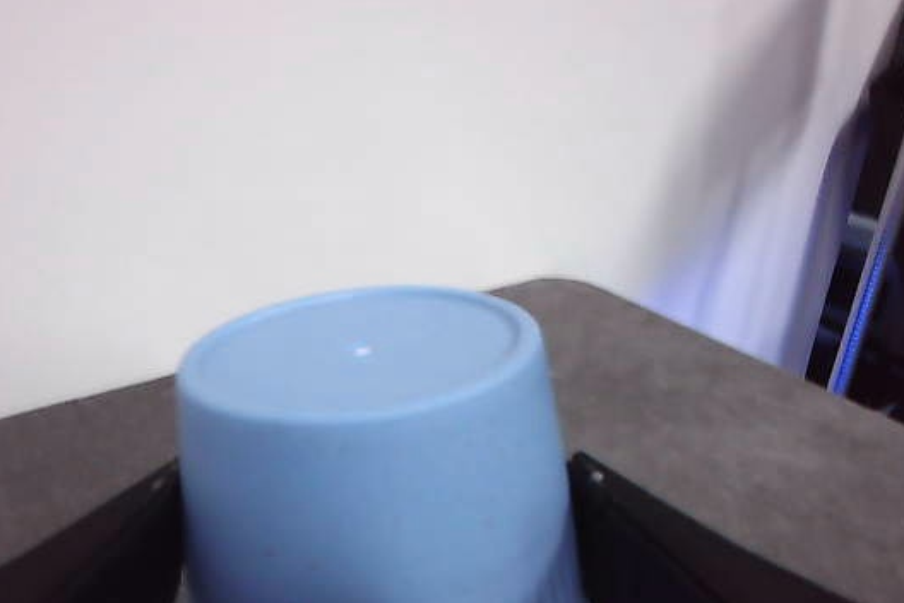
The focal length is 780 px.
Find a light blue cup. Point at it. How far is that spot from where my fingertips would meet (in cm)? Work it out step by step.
Where the fingertips would meet: at (378, 482), depth ≈ 13.3 cm
Light blue cup: at (384, 576), depth ≈ 9.8 cm
Forward = object depth − fingertip depth = 9.8 − 13.3 = -3.5 cm
Right of the fingertips ≈ 0.1 cm
Down from the fingertips ≈ 0.5 cm
Distance = √(forward² + right² + down²) = √((-3.5)² + 0.1² + 0.5²) = 3.5 cm
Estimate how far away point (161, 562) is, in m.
0.116
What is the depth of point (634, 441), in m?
0.634
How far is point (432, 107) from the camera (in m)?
0.733
